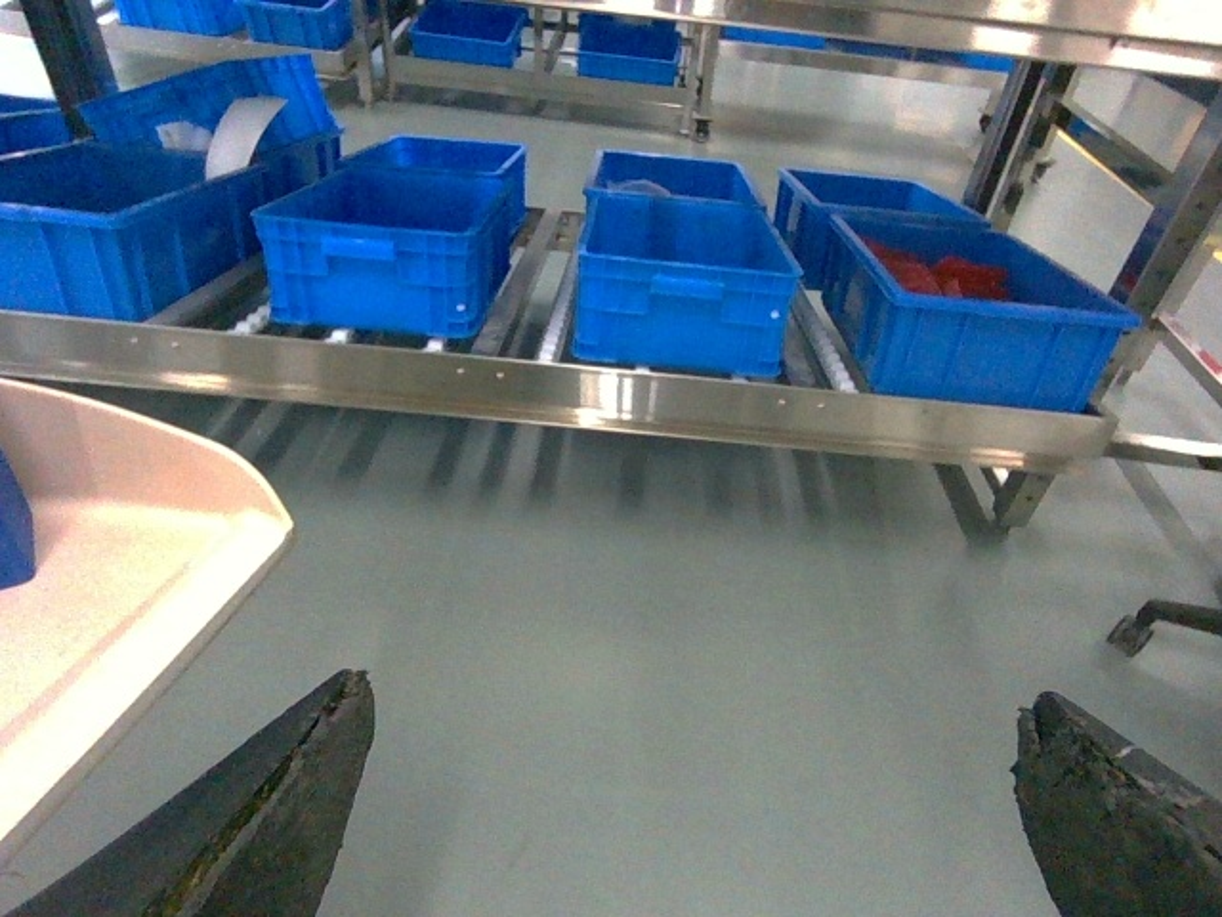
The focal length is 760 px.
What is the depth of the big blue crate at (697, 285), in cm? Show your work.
Real size ≈ 31.0 cm
Opposite edges: (580, 275), (793, 294)
Size in the image = √((793 - 580)² + (294 - 275)²) = 214 px
Depth = focal length × real size / size in the image = 760 × 31.0 / 214 = 110.1 cm
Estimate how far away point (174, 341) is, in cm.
109.9
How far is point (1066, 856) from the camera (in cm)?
9.1
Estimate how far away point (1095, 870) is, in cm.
8.5
